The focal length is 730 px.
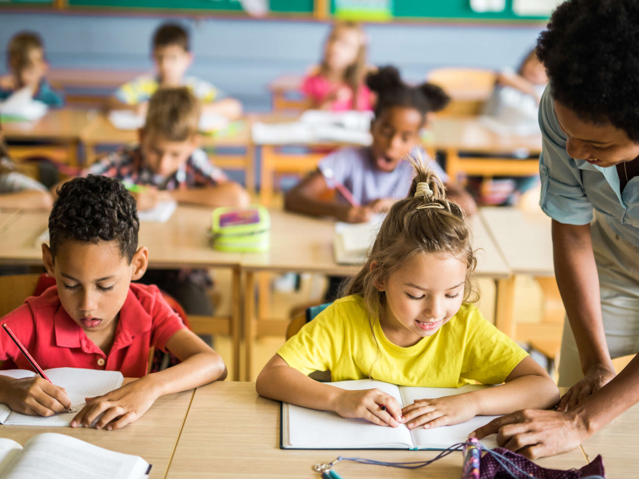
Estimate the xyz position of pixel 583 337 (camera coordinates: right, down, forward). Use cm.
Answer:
(50, 19, 137)

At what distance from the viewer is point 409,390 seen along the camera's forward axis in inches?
51.6

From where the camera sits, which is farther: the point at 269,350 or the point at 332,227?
the point at 269,350

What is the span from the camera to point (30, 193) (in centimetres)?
245

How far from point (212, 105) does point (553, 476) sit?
3.29 m

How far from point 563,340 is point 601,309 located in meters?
0.12

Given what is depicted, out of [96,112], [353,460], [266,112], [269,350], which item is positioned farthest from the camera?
[266,112]

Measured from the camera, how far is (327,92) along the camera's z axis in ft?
13.8

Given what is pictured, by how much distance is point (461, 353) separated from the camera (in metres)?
1.36

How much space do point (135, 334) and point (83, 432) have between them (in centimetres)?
34

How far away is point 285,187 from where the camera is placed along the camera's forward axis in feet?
17.3

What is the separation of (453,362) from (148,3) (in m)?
4.40

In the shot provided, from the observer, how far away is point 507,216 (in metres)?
2.56

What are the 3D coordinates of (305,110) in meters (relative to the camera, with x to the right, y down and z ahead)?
(-0.08, -0.73, 4.11)

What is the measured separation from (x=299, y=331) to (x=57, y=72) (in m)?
4.19

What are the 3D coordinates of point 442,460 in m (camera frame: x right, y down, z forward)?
(0.18, 0.33, 1.10)

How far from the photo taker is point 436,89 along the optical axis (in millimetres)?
2784

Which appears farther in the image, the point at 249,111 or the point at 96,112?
the point at 249,111

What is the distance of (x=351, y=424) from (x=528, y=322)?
124cm

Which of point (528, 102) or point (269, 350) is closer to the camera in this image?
point (269, 350)

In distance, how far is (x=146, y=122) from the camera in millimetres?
2630

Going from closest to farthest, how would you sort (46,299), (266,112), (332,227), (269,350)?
1. (46,299)
2. (332,227)
3. (269,350)
4. (266,112)

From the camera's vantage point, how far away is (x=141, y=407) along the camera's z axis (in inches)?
46.9
